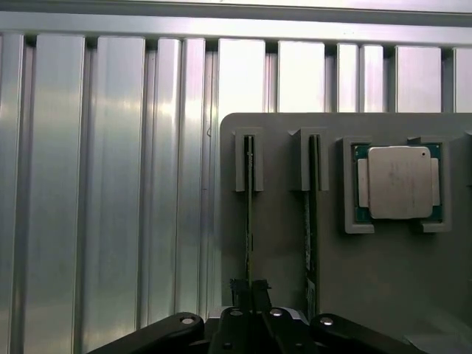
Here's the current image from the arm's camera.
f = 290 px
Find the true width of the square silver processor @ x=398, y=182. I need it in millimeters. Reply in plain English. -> The square silver processor @ x=398, y=182 is approximately 38 millimeters in width.
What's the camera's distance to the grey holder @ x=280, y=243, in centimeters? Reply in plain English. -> From the lens, the grey holder @ x=280, y=243 is about 18 centimeters away.
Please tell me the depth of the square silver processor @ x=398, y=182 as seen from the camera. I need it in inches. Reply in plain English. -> In this image, the depth of the square silver processor @ x=398, y=182 is roughly 7 inches.
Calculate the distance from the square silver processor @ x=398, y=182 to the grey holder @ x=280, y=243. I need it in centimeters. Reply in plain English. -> Taking depth into account, the square silver processor @ x=398, y=182 and the grey holder @ x=280, y=243 are 8 centimeters apart.
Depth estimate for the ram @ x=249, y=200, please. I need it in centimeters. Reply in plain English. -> The estimated depth of the ram @ x=249, y=200 from the camera is 16 centimeters.
